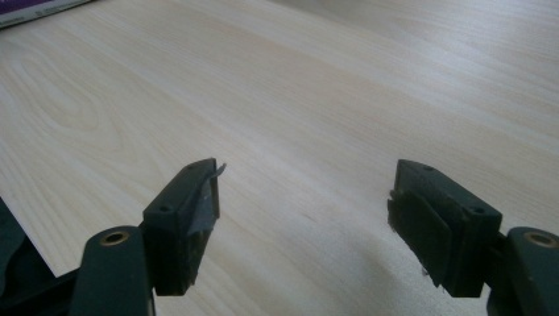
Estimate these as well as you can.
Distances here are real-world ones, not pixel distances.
Query: Distance of the point at (x=295, y=196) relative to the point at (x=438, y=235)? No need to be exact. Tell me briefly.
Result: approx 0.08 meters
Query: How far from the point at (x=347, y=179) is the point at (x=335, y=91)? No need to be exact. Tell me briefly.
Result: Looks like 0.06 meters.
Query: How far away from the viewer does the point at (x=335, y=91) sit? No need to be exact. Tell me briefly.
Result: The point at (x=335, y=91) sits about 0.18 meters away.
